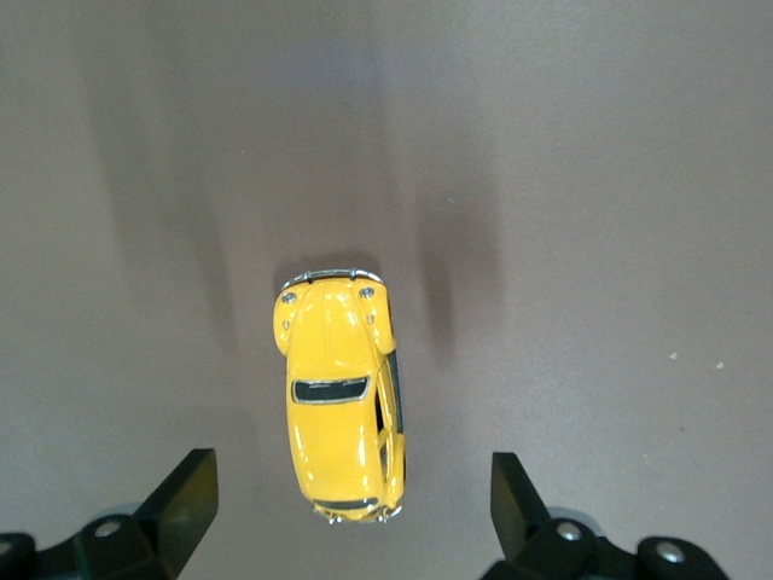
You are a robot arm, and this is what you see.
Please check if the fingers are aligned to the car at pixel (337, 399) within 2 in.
Yes.
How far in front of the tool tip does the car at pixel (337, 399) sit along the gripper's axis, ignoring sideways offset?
Approximately 1.3 cm.
